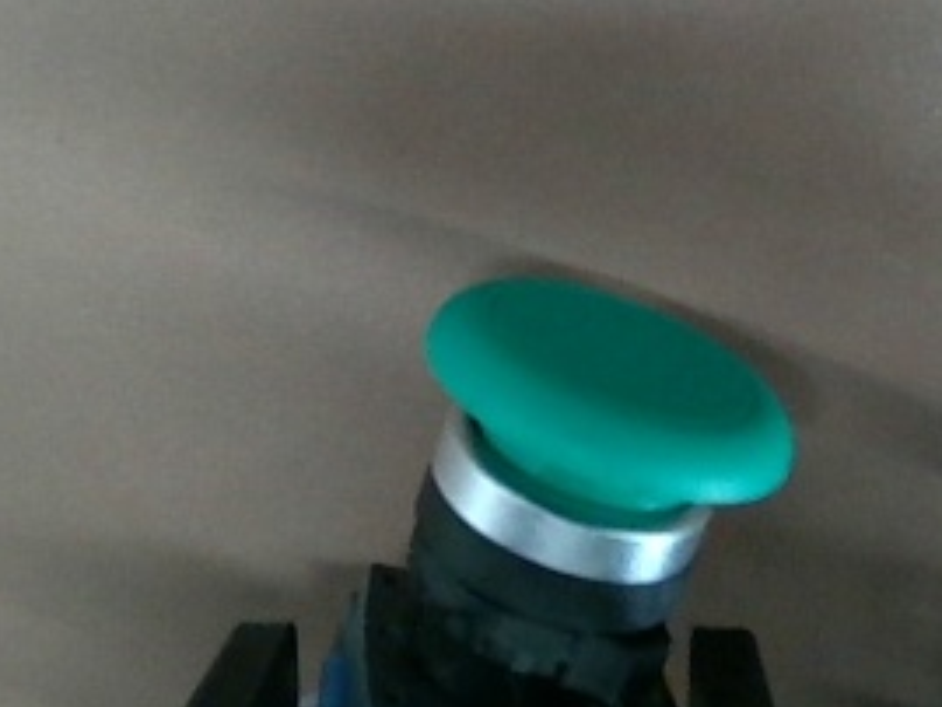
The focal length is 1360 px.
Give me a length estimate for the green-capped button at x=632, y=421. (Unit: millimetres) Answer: 38 millimetres
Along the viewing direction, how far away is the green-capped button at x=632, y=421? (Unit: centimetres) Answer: 13.1 centimetres
